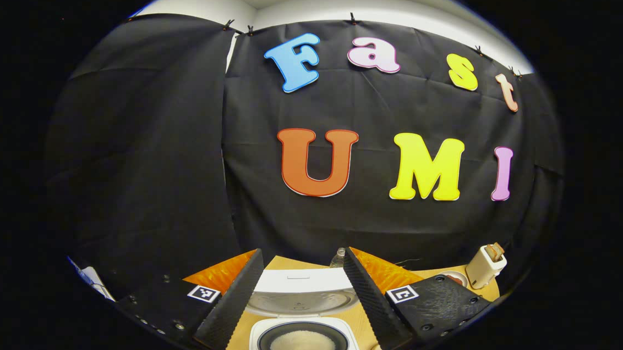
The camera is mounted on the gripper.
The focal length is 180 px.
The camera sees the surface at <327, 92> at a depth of 59.7 cm.
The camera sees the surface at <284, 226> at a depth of 69.8 cm.
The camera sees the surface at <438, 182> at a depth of 55.3 cm.
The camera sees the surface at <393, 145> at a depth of 58.0 cm.
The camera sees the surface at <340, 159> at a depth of 62.6 cm.
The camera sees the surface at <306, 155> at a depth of 64.8 cm.
